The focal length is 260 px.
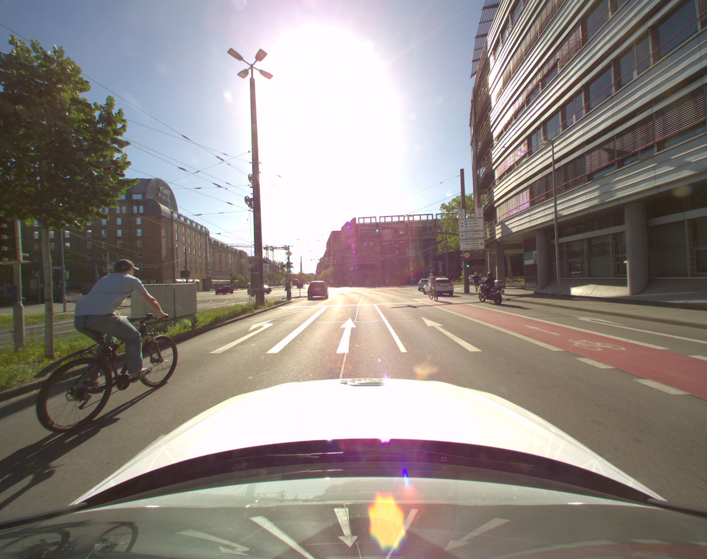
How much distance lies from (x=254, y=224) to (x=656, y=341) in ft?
53.1

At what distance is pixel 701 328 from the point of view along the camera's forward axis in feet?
22.9

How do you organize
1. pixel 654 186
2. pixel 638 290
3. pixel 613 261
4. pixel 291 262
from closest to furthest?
pixel 654 186, pixel 638 290, pixel 613 261, pixel 291 262

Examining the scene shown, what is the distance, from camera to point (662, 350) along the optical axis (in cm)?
521

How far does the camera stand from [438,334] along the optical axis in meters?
7.07

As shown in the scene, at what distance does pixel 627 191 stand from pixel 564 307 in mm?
5324

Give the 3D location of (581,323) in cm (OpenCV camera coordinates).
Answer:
(693, 138, 823)

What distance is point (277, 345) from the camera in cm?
626

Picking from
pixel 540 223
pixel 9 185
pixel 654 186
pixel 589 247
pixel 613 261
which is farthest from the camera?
pixel 540 223

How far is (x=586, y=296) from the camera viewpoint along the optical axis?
13.8 metres

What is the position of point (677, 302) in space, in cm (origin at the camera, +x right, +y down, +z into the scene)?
(1177, 88, 975)

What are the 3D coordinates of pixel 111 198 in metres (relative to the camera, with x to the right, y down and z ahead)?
(-5.10, -1.61, 5.45)

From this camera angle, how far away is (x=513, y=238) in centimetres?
2139

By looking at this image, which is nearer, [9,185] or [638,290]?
[9,185]

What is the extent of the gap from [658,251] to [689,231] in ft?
4.19

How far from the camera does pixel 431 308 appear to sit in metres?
12.9

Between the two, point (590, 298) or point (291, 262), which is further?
point (291, 262)

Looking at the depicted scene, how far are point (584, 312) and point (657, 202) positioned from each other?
5814 mm

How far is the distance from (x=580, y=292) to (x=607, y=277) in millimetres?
1371

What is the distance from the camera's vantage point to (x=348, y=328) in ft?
27.3

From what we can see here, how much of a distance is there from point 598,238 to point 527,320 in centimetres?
960

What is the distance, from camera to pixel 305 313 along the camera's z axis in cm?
1217

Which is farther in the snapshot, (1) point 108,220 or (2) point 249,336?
(2) point 249,336
